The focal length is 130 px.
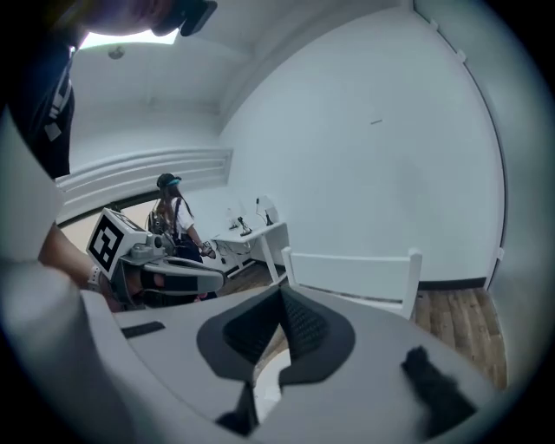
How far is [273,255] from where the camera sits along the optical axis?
82.73 inches

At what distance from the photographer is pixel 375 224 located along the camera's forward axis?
967mm

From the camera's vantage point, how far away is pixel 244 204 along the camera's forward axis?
7.217 ft

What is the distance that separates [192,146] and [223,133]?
775mm

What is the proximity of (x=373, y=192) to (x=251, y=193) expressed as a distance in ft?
5.244

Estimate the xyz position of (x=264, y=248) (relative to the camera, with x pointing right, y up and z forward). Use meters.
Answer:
(-0.181, -0.331, 1.568)

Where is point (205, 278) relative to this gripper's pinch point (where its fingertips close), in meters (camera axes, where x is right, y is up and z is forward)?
(-0.083, -0.017, 0.033)

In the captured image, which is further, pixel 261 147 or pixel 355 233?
pixel 261 147

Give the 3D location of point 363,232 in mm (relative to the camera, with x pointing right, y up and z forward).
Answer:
(756, -103, 1057)

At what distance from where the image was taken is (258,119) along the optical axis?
141.1 centimetres

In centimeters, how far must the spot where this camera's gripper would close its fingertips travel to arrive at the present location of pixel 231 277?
248.0

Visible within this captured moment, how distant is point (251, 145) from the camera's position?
1640 millimetres

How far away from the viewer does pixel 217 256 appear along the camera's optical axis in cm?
215.4

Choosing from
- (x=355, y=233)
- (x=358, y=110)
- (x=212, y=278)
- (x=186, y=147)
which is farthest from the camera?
(x=186, y=147)

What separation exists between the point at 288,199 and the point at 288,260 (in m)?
1.181

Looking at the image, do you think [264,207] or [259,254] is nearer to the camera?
[264,207]

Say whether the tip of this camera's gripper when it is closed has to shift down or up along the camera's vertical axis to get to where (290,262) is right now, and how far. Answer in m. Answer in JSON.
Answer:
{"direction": "down", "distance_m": 0.081}

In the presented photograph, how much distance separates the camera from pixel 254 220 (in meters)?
2.137

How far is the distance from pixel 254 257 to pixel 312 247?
1440 millimetres

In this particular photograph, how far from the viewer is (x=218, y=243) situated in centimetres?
218.5

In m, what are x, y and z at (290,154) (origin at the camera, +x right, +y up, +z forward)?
(0.119, 0.712, 1.303)

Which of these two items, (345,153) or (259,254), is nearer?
(345,153)

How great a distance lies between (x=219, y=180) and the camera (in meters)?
2.336

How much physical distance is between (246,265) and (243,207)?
114.0 centimetres

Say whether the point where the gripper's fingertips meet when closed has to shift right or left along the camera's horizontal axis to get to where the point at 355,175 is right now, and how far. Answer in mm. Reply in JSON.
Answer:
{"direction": "right", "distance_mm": 632}

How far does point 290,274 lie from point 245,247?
225.0 cm

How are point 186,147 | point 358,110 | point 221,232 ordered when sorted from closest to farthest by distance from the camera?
point 358,110 < point 186,147 < point 221,232
